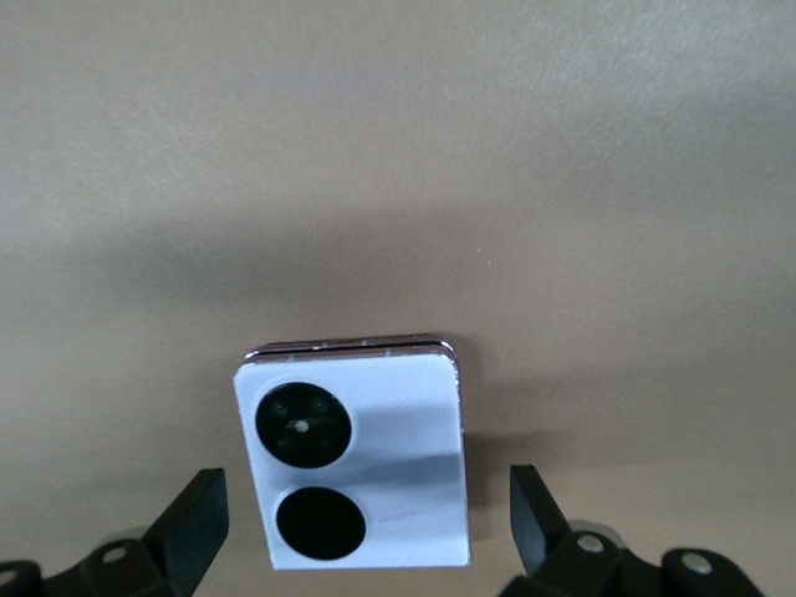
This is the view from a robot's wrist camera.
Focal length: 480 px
Input: How far must the fingertips go to be at the pale-lilac phone at (355,467) in inches?
Output: Right now, the pale-lilac phone at (355,467) is 0.4 inches from the gripper tips.
